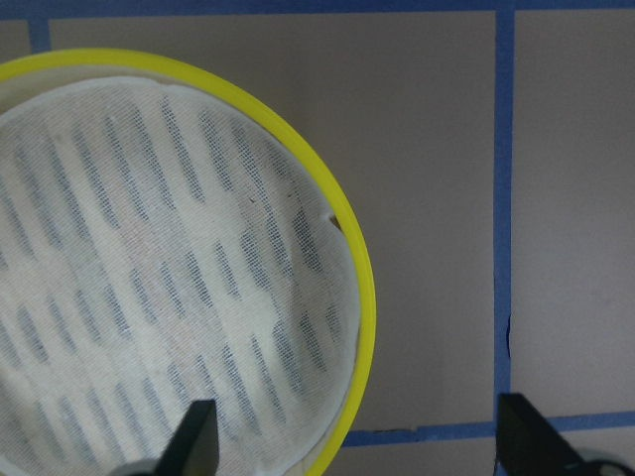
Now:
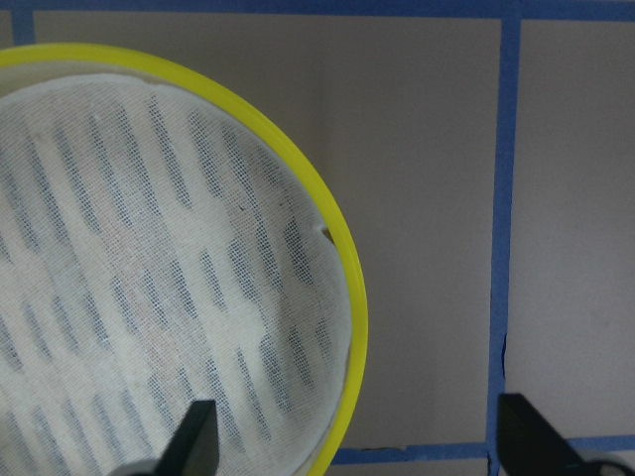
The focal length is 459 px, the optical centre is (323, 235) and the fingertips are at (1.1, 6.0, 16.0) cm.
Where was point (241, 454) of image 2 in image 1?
[258, 437]
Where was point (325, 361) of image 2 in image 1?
[336, 344]
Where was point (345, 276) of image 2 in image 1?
[353, 261]
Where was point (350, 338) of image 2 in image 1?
[359, 321]
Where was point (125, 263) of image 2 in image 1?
[143, 256]
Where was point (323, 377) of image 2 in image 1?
[335, 359]
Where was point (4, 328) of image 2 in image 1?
[30, 322]
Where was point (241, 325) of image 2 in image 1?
[255, 313]
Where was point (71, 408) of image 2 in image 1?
[96, 396]
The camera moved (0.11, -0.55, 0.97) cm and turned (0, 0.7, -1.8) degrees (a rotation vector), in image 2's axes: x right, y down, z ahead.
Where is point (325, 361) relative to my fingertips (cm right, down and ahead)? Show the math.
In image 1: (336, 344)
Lens distortion: small
Corrected for the turn = (336, 344) rotated by (0, -0.7, 1.8) degrees = (327, 344)
Parallax in y = 344 − 361 = -17 px
Pixels from centre = 344 − 235 = 109 px
Depth = (focal length × move down − pixels from centre × move ahead) / parallax = (459 × (-0.55) − 109 × 0.97) / (-17) = (-252.45 − 105.73) / (-17) = -358.18 / (-17) = 21.1 cm
Right of the camera = (x − centre x) × depth / focal length = (325 − 323) × 21.1 / 459 = 0.1 cm
Down from the camera = (y − centre y) × depth / focal length = (361 − 235) × 21.1 / 459 = 5.8 cm
From the fingertips = (right, down, depth) − fingertips = (0.1, 5.8, 21.1) − (1.1, 6.0, 16.0) = (-1.0, -0.2, 5.1) cm
Between the fingers? no
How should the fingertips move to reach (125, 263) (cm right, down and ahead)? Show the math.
In image 1: (143, 256)
Lens distortion: small
Corrected for the turn = (143, 256) rotated by (0, -0.7, 1.8) degrees = (136, 250)
Parallax in y = 250 − 263 = -13 px
Pixels from centre = 250 − 235 = 15 px
Depth = (focal length × move down − pixels from centre × move ahead) / parallax = (459 × (-0.55) − 15 × 0.97) / (-13) = (-252.45 − 14.55) / (-13) = -267 / (-13) = 20.5 cm
Right of the camera = (x − centre x) × depth / focal length = (125 − 323) × 20.5 / 459 = -8.8 cm
Down from the camera = (y − centre y) × depth / focal length = (263 − 235) × 20.5 / 459 = 1.3 cm
From the fingertips = (right, down, depth) − fingertips = (-8.8, 1.3, 20.5) − (1.1, 6.0, 16.0) = (-9.9, -4.7, 4.5) cm
Between the fingers? no
